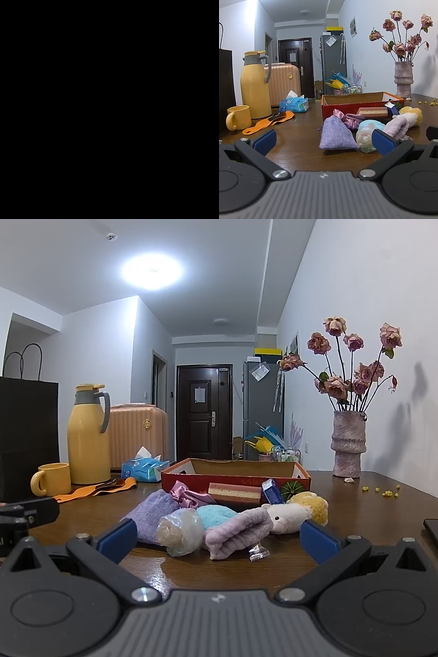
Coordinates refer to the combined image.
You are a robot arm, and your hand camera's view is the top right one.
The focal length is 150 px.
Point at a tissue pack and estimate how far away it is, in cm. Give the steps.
Position in the image: (294, 105)
Edges: (281, 100), (308, 102)
Span in pixels = √((308 − 281)² + (102 − 100)²) = 27 px
Real span ≈ 13.4 cm
Distance from the camera = focal length × real span / span in pixels = 150 × 13.4 / 27 = 74.4 cm
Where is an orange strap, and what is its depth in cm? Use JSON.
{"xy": [268, 123], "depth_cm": 55.5}
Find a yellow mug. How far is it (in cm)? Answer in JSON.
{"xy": [238, 117], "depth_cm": 48.0}
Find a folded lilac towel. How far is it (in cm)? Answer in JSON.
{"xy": [398, 126], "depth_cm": 33.4}
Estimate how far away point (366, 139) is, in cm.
31.0
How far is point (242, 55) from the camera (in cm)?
268.7
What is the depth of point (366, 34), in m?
1.99
